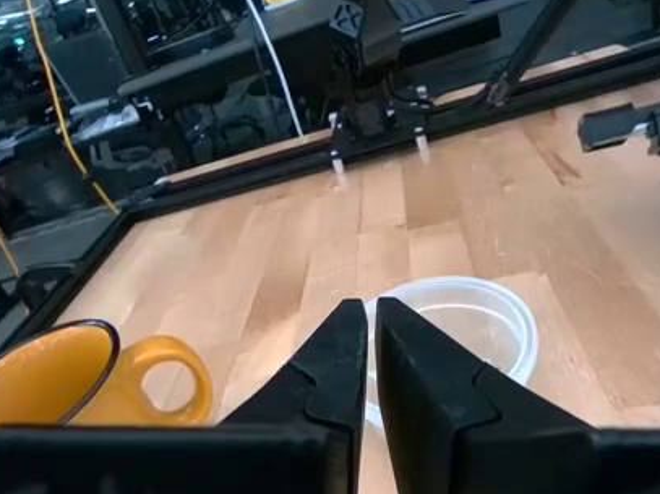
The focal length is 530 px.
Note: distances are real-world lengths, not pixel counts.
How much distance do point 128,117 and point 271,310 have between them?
1.884 metres

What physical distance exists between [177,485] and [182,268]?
0.563 metres

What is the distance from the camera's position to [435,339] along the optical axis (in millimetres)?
86

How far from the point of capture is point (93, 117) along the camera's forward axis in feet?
7.290

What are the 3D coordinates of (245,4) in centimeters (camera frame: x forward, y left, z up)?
(105.2, 17.2, 49.6)

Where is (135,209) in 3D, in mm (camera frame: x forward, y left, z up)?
(760, 285, 55)

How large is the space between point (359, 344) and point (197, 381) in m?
0.264

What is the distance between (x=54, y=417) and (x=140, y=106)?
2.915 feet

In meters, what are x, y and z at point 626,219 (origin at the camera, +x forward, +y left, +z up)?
(0.403, -0.227, 0.021)

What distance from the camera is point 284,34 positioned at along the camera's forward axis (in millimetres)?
957

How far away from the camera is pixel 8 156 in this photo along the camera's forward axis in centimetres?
210.3

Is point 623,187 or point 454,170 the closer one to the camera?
point 623,187

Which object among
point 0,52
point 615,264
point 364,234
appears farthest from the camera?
point 0,52

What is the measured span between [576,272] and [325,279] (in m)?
0.202

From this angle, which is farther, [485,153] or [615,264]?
[485,153]

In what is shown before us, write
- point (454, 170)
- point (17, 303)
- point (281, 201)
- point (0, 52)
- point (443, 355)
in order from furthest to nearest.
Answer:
point (0, 52)
point (17, 303)
point (281, 201)
point (454, 170)
point (443, 355)

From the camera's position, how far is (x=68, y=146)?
198.8cm

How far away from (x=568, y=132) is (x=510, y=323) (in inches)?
14.49

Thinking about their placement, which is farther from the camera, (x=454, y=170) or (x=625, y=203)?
(x=454, y=170)

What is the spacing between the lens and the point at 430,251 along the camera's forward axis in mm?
451

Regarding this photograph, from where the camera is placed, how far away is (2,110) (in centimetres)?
332.4

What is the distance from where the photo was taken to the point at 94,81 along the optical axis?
2.762 metres

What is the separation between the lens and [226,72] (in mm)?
1010
